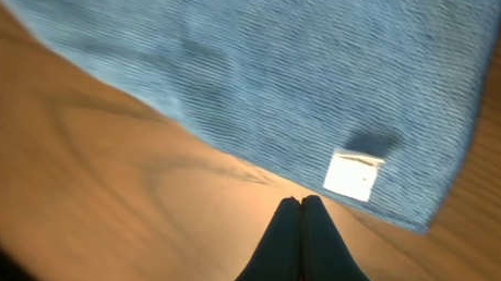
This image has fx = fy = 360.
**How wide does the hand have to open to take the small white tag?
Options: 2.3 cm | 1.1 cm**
2.3 cm

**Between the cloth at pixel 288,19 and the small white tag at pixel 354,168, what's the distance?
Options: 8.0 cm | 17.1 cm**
8.0 cm

